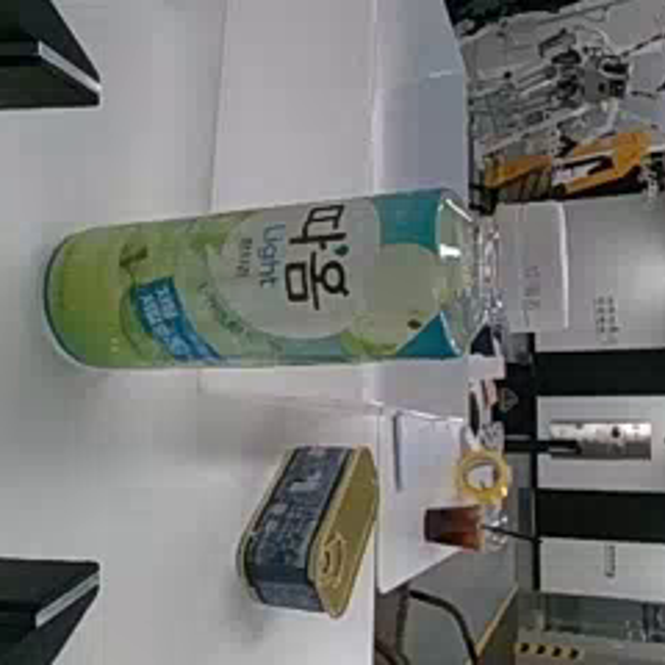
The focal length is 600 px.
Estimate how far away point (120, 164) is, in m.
0.25
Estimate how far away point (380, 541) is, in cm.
87.3
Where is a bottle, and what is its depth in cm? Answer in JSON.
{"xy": [322, 284], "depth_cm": 17.5}
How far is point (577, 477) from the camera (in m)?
8.17
